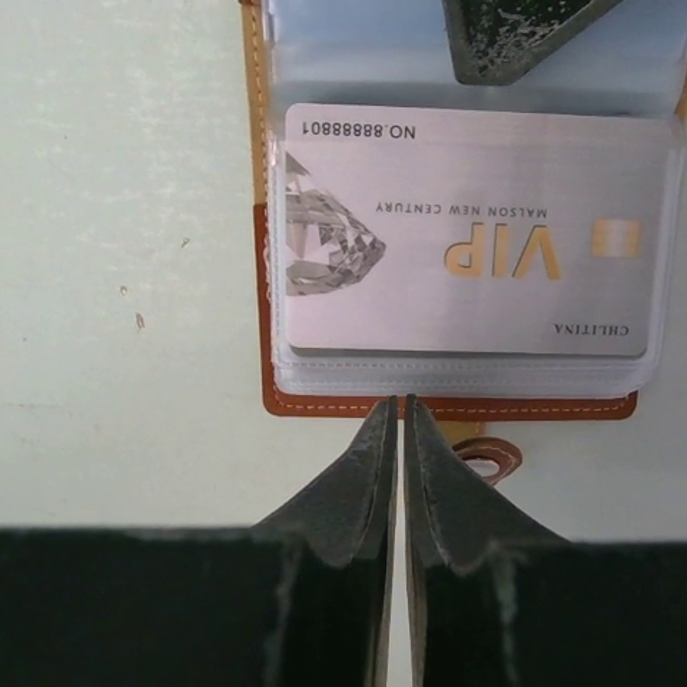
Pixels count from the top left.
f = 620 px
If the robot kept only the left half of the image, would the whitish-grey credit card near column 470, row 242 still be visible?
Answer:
No.
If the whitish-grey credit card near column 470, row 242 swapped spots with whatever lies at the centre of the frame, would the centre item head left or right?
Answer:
Right.
